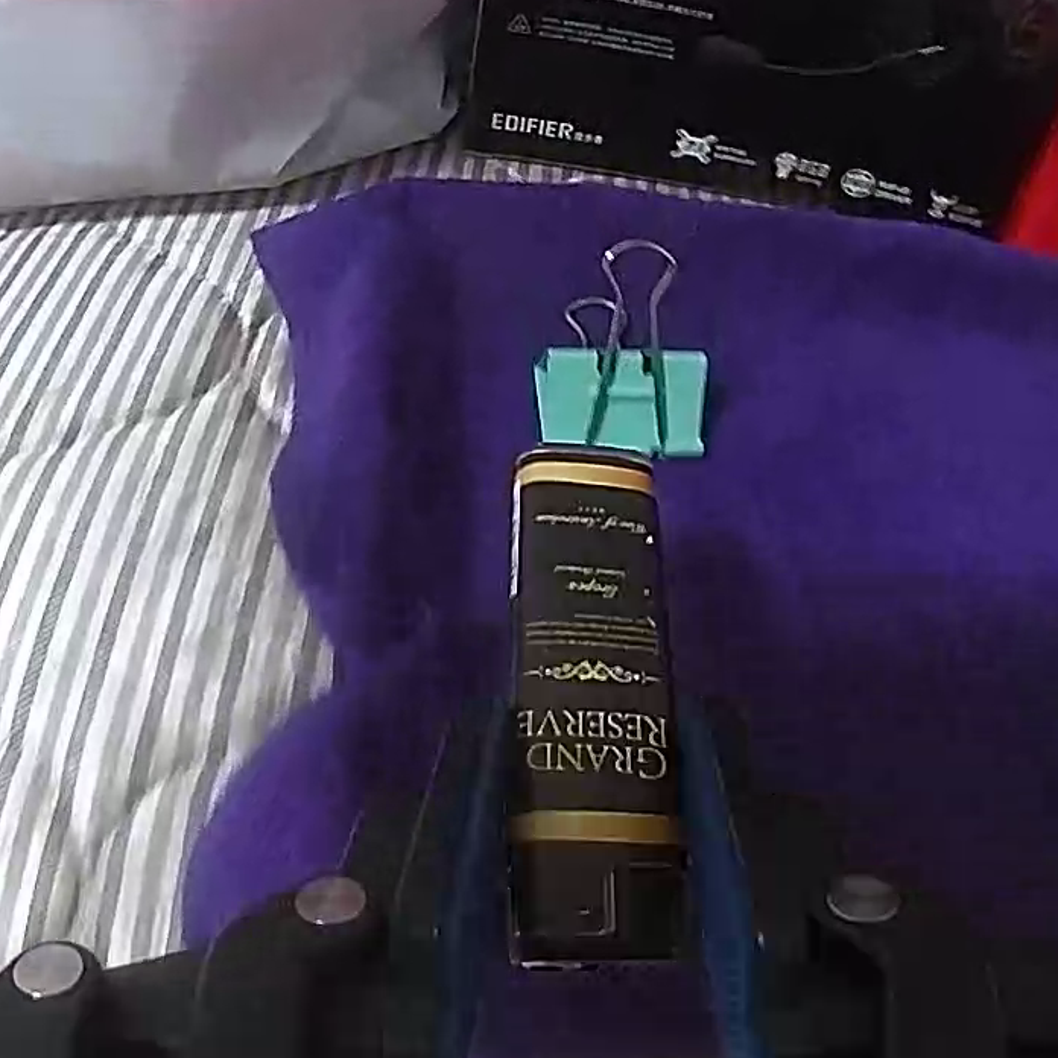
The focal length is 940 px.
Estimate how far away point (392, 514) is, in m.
0.181
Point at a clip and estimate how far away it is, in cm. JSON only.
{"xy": [625, 403], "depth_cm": 23.2}
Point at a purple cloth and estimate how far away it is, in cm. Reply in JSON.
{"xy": [985, 586], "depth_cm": 23.2}
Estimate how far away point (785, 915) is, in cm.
7.4
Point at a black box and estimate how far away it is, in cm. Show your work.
Position in the image: (593, 693)
Edge pixels: (509, 705), (673, 700)
Size in the image = √((673 - 509)² + (705 - 700)²) = 164 px
True size ≈ 2.2 cm
Distance from the camera = focal length × true size / size in the image = 940 × 2.2 / 164 = 12.6 cm
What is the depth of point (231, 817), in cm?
13.6
